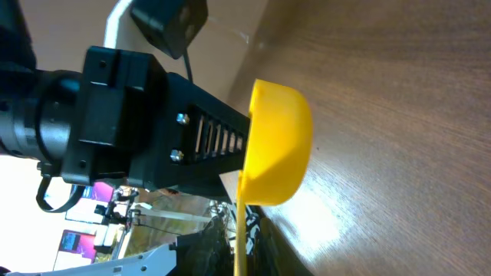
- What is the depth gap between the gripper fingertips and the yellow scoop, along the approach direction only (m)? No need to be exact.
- 0.02 m.
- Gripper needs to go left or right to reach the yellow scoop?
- Right.
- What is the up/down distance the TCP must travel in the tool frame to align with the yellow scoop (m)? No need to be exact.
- 0.01 m up.
